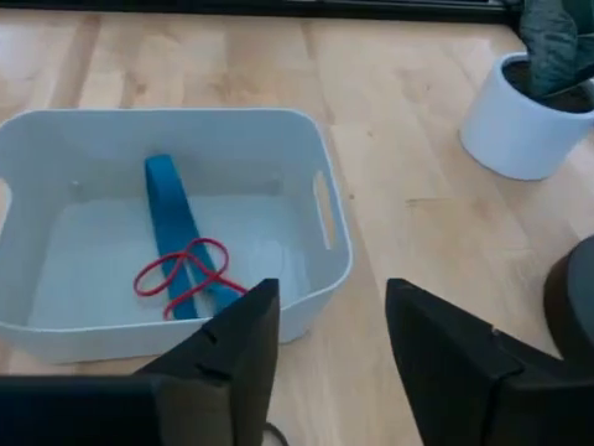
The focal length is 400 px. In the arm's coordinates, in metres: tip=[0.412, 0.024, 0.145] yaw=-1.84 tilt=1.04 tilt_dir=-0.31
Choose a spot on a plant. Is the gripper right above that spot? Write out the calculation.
Plant: at (581, 32)
Spot straight below the gripper: (291, 423)
Gap right in the image ≈ 0.191 m
Gap up in the image ≈ 0.223 m
Image right, in the arm's axes = (cos(yaw), sin(yaw)) = (cos(-1.84), sin(-1.84)) = (-0.266, -0.964)
Image up, in the arm's axes = (-sin(yaw), cos(yaw)) = (0.964, -0.266)
Move = gap right × image right + gap up × image up = 0.191 × (-0.266, -0.964) + 0.223 × (0.964, -0.266) = (0.164, -0.243) m
Target = tip + move = (0.412, 0.024) + (0.164, -0.243) = (0.576, -0.219) m
Distance to move = √(0.164² + (-0.243)²) = 0.293 m
Lined up (within 0.02 m)? 0.293 ≥ 0.02, so no
